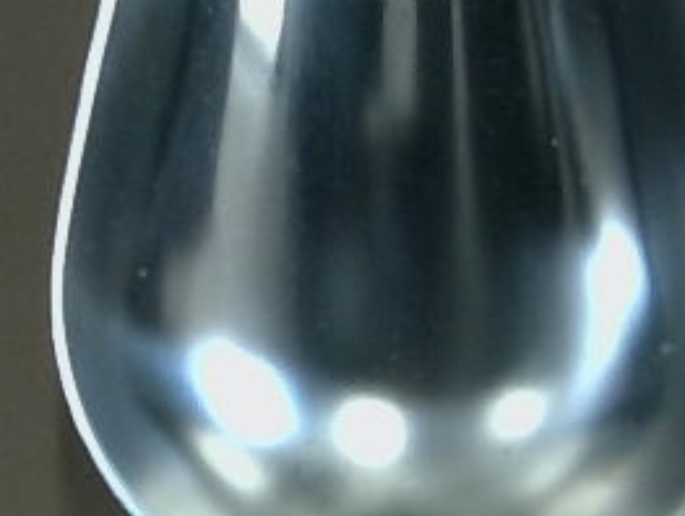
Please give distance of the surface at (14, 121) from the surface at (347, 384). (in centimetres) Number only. 7.7
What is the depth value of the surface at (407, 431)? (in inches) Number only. 7.5
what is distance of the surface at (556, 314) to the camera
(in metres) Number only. 0.190
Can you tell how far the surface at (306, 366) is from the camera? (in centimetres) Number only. 18.9
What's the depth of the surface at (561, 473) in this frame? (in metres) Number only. 0.192
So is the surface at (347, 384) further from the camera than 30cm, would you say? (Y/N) N
